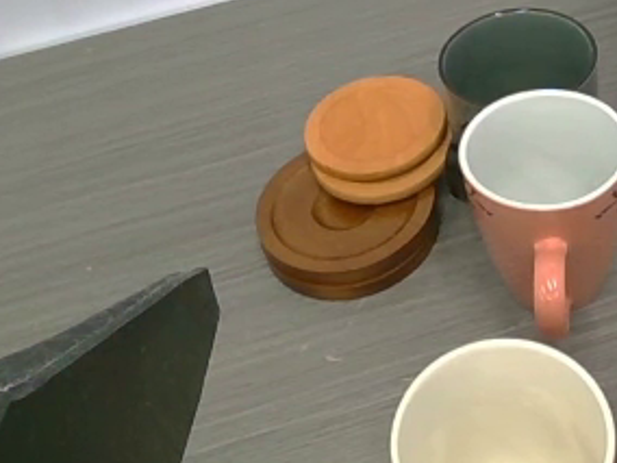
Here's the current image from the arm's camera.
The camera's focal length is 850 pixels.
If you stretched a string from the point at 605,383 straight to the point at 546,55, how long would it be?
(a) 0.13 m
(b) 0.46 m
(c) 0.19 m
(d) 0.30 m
(c) 0.19 m

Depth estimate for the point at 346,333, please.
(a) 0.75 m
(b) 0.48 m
(b) 0.48 m

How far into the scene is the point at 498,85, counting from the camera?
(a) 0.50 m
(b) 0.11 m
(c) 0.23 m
(a) 0.50 m

